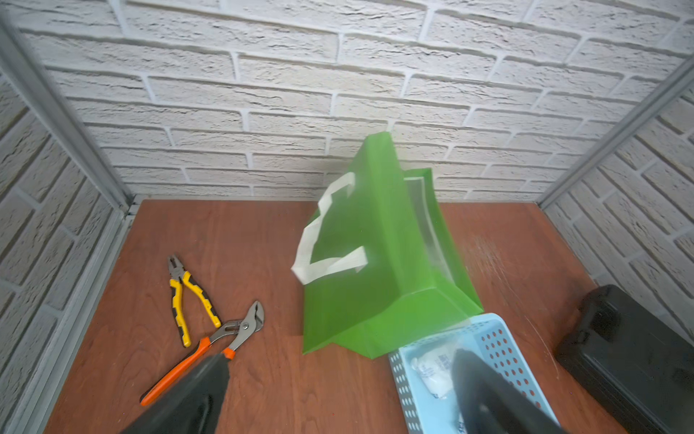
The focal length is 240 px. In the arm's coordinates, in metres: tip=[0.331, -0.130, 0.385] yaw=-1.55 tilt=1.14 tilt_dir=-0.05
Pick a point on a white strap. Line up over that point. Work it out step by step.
White strap: pixel (307, 270)
Going straight down, the gripper lands at: (306, 412)
Gap right in the image ≈ -0.018 m
Gap up in the image ≈ 0.131 m
Image right, in the arm's axes = (cos(yaw), sin(yaw)) = (cos(-1.55), sin(-1.55)) = (0.021, -1.000)
Image up, in the arm's axes = (-sin(yaw), cos(yaw)) = (1.000, 0.021)
Move = gap right × image right + gap up × image up = -0.018 × (0.021, -1.000) + 0.131 × (1.000, 0.021) = (0.131, 0.021) m
Goal = tip + move = (0.331, -0.130) + (0.131, 0.021) = (0.462, -0.109) m
Length of the move = √(0.131² + 0.021²) = 0.133 m
Lined up before moving (within 0.02 m)? 0.133 ≥ 0.02, so no
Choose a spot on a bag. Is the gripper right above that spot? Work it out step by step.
Bag: pixel (379, 270)
Going straight down, the gripper lands at: (306, 412)
Gap right in the image ≈ 0.058 m
Gap up in the image ≈ 0.105 m
Image right, in the arm's axes = (cos(yaw), sin(yaw)) = (cos(-1.55), sin(-1.55)) = (0.021, -1.000)
Image up, in the arm's axes = (-sin(yaw), cos(yaw)) = (1.000, 0.021)
Move = gap right × image right + gap up × image up = 0.058 × (0.021, -1.000) + 0.105 × (1.000, 0.021) = (0.106, -0.056) m
Goal = tip + move = (0.331, -0.130) + (0.106, -0.056) = (0.437, -0.186) m
Length of the move = √(0.106² + (-0.056)²) = 0.120 m
Lined up (within 0.02 m)? 0.120 ≥ 0.02, so no
